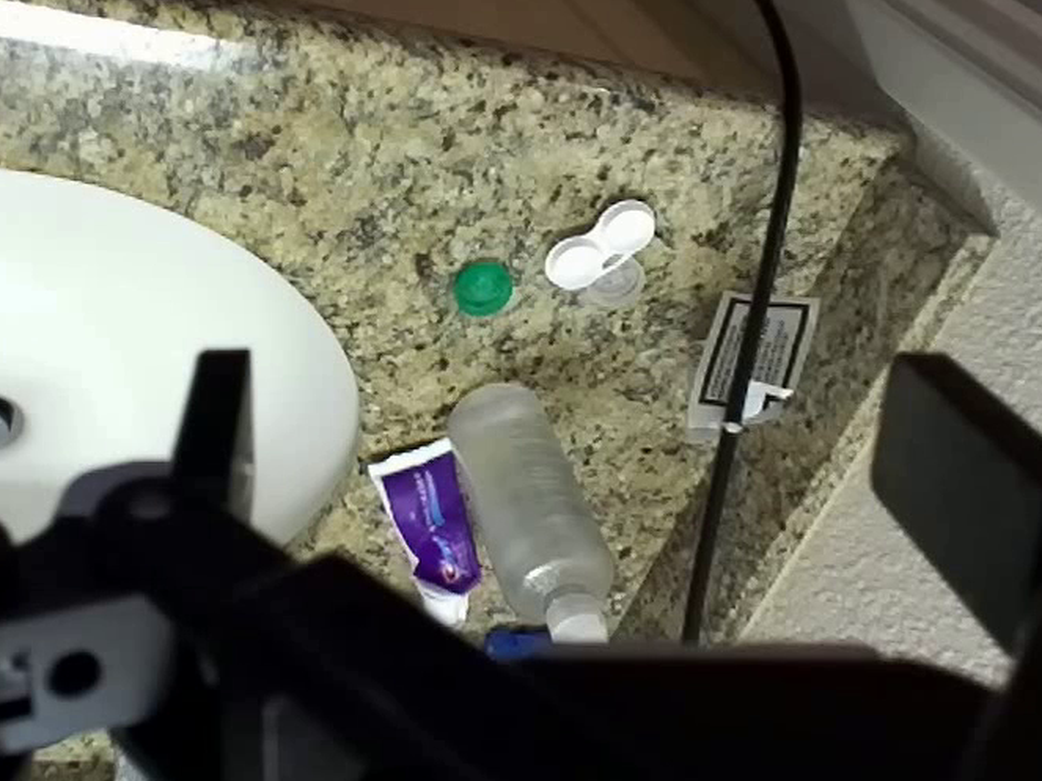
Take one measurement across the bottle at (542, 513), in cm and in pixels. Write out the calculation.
Actual size: about 5.5 cm
Edge pixels: (482, 540), (581, 496)
Apparent size = sqrt((581 - 482)^2 + (540 - 496)^2) = 108 px
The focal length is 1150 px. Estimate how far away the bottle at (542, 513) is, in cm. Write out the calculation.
Distance = focal length * actual size / apparent size = 1150 * 5.5 / 108 = 58.6 cm
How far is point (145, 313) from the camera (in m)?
0.589
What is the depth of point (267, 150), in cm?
54.1
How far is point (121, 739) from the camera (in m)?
0.117
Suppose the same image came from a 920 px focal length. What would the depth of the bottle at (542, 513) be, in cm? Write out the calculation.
Distance = focal length * actual size / apparent size = 920 * 5.5 / 108 = 46.9 cm
